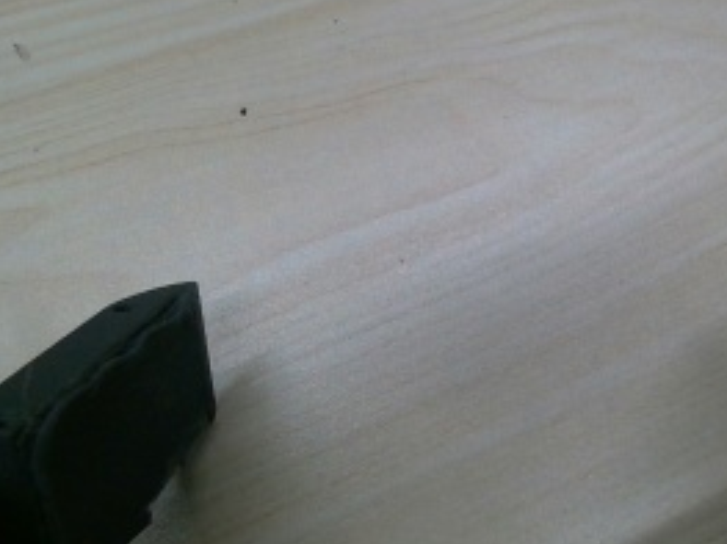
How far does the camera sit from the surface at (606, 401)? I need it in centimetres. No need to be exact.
10 cm from the camera.
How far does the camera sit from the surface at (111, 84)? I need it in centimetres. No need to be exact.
14 cm from the camera.
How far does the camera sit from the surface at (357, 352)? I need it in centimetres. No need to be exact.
11 cm from the camera.
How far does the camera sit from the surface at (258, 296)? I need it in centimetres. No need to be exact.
11 cm from the camera.
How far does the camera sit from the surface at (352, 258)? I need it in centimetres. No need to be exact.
12 cm from the camera.
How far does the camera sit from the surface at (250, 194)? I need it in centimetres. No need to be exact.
12 cm from the camera.
